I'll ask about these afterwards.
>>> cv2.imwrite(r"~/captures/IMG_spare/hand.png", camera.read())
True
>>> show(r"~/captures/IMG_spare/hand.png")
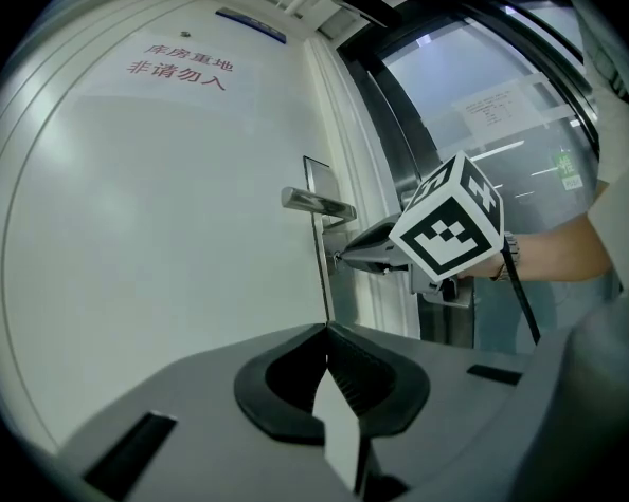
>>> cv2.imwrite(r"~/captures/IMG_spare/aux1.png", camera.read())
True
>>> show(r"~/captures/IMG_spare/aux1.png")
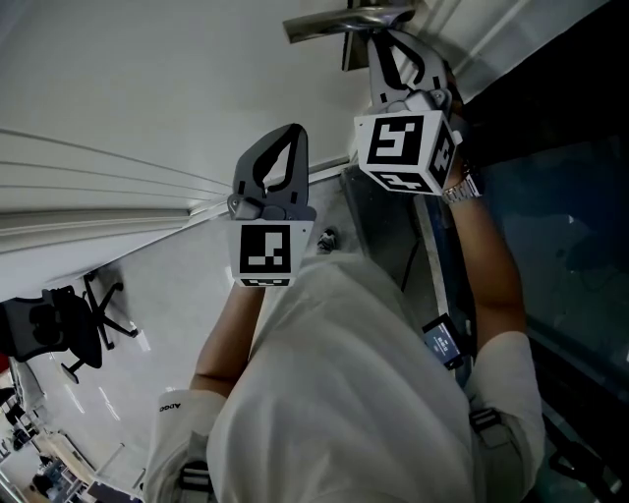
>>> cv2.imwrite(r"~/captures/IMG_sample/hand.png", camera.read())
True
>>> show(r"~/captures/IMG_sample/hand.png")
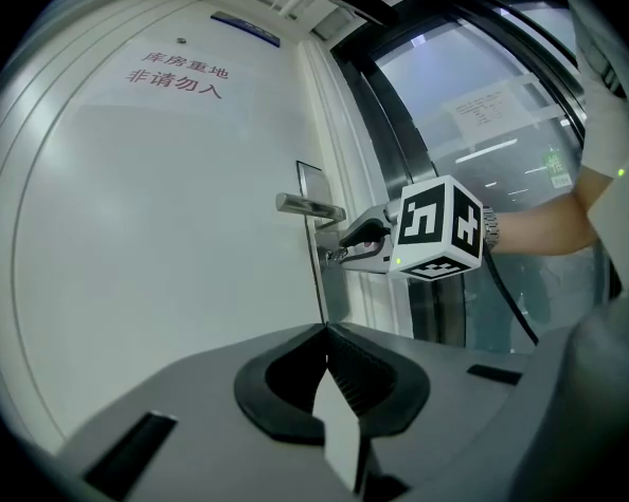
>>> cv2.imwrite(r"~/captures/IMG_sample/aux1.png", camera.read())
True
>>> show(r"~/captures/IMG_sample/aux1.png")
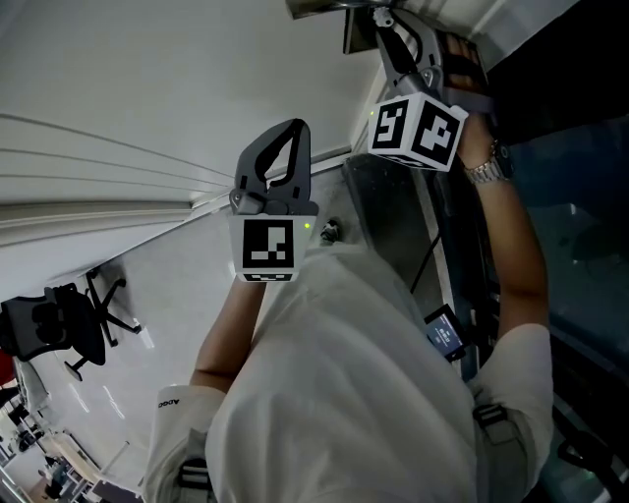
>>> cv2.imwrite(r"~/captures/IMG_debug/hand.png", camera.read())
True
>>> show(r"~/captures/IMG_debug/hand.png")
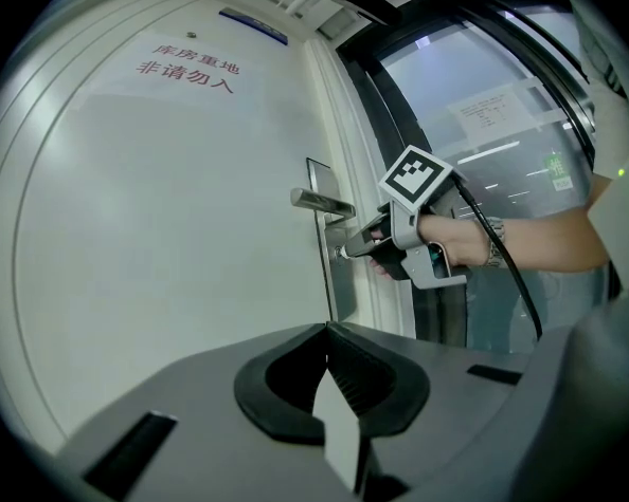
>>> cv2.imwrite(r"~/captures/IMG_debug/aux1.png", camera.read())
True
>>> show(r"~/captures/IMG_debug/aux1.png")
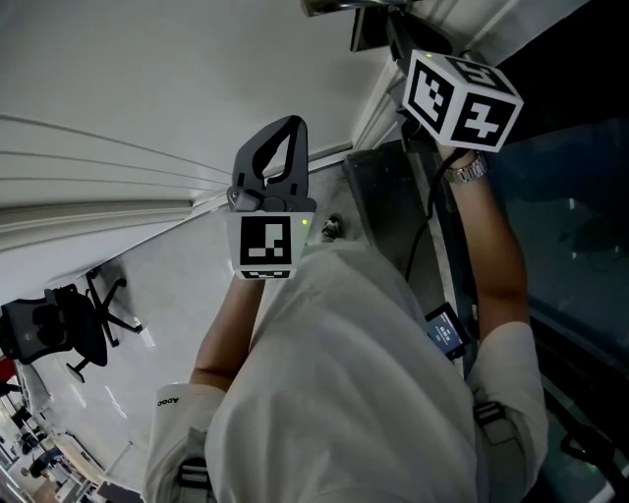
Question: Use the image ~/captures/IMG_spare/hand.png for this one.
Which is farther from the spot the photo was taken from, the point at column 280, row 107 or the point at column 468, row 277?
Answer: The point at column 280, row 107 is further.

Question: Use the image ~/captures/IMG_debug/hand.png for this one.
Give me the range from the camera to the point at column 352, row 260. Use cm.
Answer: The point at column 352, row 260 sits about 32.1 centimetres away.

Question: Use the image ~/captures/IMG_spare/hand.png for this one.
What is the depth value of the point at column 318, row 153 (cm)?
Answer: Looks like 30.1 centimetres.

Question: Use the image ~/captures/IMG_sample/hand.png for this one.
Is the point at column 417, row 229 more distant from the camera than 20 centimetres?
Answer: no

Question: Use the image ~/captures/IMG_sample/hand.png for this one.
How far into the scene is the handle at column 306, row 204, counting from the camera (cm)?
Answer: I'd estimate 19.8 centimetres.

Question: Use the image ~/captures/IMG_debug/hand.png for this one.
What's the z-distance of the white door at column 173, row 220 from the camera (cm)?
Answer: The white door at column 173, row 220 sits about 14.4 centimetres away.

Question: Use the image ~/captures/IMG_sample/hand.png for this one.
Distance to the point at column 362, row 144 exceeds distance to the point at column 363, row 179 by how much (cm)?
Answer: The point at column 362, row 144 is 10.3 centimetres farther back.

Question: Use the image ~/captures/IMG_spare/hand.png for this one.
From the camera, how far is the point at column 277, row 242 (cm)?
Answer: 21.5 centimetres.

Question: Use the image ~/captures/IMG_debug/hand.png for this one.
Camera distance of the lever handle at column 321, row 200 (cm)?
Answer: Depth: 20.1 centimetres.

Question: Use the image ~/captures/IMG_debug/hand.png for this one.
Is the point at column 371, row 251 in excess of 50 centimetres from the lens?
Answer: no

